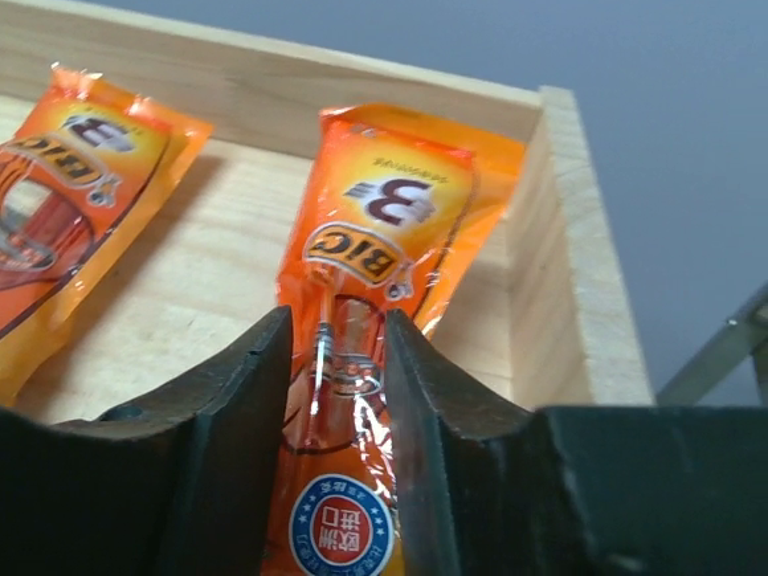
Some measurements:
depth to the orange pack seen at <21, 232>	16.8 cm
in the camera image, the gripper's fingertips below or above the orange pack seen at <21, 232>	below
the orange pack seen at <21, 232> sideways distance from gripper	10.3 cm left
